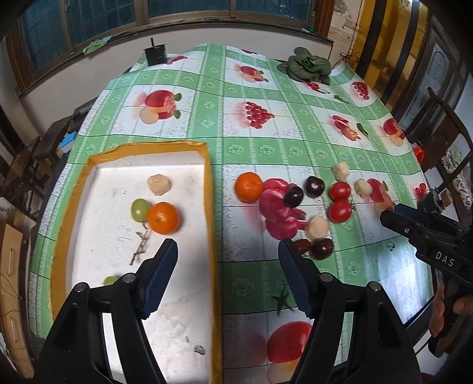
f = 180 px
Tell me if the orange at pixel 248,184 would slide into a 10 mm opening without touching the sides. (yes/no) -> No.
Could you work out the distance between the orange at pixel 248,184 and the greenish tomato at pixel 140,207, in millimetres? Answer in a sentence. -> The Euclidean distance from the orange at pixel 248,184 to the greenish tomato at pixel 140,207 measures 127 mm.
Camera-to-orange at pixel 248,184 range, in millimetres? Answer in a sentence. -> Relative to the camera, the orange at pixel 248,184 sits at a depth of 208 mm.
